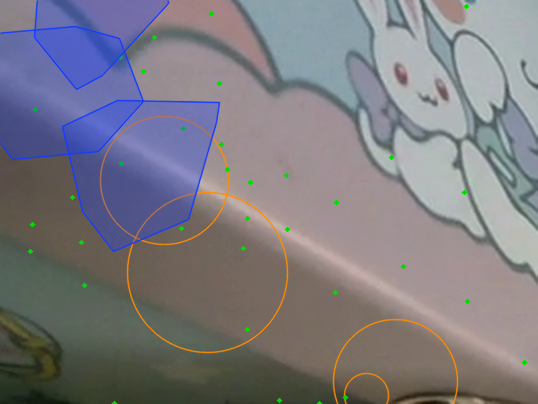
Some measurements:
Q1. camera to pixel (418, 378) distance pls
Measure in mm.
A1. 72

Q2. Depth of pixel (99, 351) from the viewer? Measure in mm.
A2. 79

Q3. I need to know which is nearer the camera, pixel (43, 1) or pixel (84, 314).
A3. pixel (43, 1)

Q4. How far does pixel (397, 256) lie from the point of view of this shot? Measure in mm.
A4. 62

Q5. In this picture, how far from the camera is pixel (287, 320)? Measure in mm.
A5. 65

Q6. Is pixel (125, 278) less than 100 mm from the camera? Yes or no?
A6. yes

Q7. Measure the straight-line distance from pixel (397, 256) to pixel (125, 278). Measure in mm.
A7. 21

